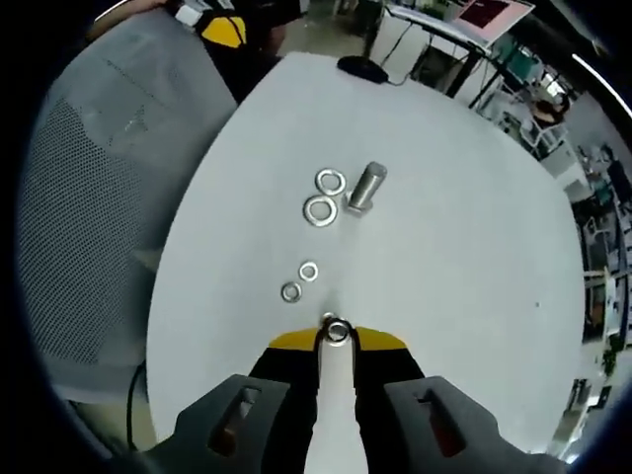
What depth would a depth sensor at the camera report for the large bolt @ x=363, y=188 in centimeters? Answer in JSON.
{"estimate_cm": 18.8}
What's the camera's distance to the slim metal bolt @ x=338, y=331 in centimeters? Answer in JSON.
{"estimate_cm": 13.0}
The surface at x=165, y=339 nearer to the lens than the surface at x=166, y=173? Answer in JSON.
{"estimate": true}
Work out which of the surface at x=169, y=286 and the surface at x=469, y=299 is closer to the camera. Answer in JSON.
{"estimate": "surface at x=169, y=286"}
